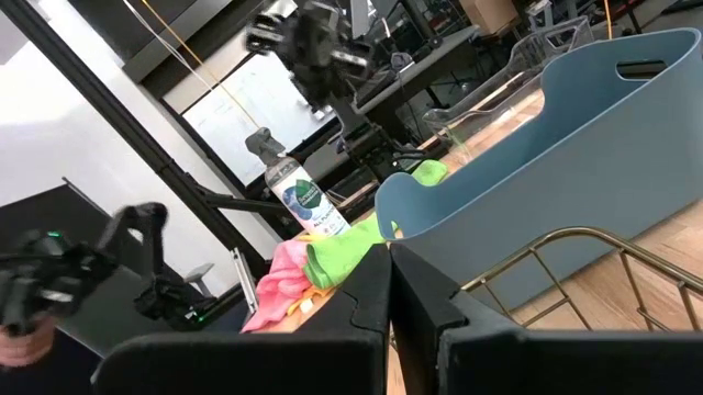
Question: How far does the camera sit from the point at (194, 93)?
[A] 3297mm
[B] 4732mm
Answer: A

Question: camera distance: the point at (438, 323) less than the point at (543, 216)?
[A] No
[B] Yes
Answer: B

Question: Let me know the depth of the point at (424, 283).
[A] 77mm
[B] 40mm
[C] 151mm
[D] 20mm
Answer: A

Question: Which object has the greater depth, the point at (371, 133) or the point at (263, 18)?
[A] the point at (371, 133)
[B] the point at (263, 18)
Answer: A

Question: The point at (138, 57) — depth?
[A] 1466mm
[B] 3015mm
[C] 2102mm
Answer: B

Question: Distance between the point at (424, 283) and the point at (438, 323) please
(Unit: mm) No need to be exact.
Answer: 16mm

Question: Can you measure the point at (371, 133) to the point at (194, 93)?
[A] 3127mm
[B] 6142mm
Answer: A

